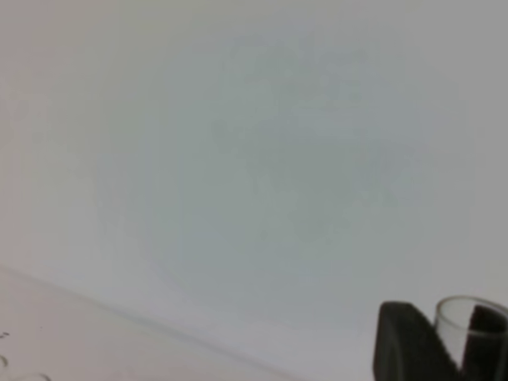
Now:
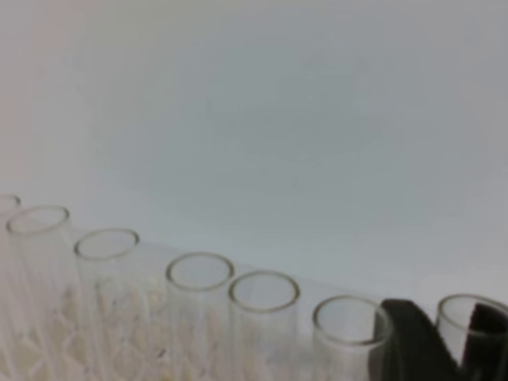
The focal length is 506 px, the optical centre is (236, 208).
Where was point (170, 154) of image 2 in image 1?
[204, 258]
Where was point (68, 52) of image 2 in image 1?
[119, 161]
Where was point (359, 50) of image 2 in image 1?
[384, 186]
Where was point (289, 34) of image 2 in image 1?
[317, 166]
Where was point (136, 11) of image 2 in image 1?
[179, 132]
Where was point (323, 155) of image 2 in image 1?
[348, 277]
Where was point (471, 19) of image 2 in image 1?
[494, 169]
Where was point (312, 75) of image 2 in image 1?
[338, 203]
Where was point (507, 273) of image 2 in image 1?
out of view
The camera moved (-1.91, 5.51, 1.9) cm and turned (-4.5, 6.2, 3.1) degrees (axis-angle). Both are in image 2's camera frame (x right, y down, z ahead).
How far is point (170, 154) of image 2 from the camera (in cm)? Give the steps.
Same point in image 1: (204, 258)
Lens distortion: small
Without the rotation = (204, 258) rotated by (4.5, -6.2, -3.1) degrees = (150, 222)
Disparity in y = 222 − 154 = 68 px
Pixels from centre = 222 − 208 = 14 px
Depth = (focal length × move down − pixels from centre × move ahead) ÷ disparity = (506 × 5.51 − 14 × 1.9) ÷ 68 = (2788.06 − 26.6) ÷ 68 = 2761.46 ÷ 68 = 40.6 cm
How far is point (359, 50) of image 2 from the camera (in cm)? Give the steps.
Same point in image 1: (384, 186)
Lens distortion: small
Without the rotation = (384, 186) rotated by (4.5, -6.2, -3.1) degrees = (325, 141)
Disparity in y = 141 − 50 = 91 px
Pixels from centre = 141 − 208 = -67 px
Depth = (focal length × move down − pixels from centre × move ahead) ÷ disparity = (506 × 5.51 − (-67) × 1.9) ÷ 91 = (2788.06 − (-127.3)) ÷ 91 = 2915.36 ÷ 91 = 32.0 cm
